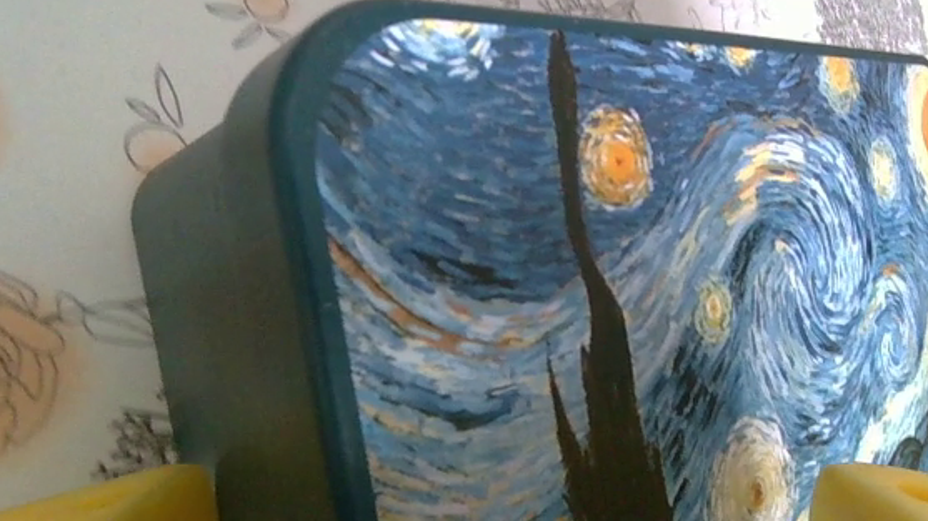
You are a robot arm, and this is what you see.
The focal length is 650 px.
Q1. Lateral shift needed to align the end effector with the painted box @ (655,233)?
A1. Right 14mm.

Q2. Find how much the painted box @ (655,233) is above or below the end effector axis, per the wrist camera.
(A) up 38mm
(B) down 38mm
A2. (A) up 38mm

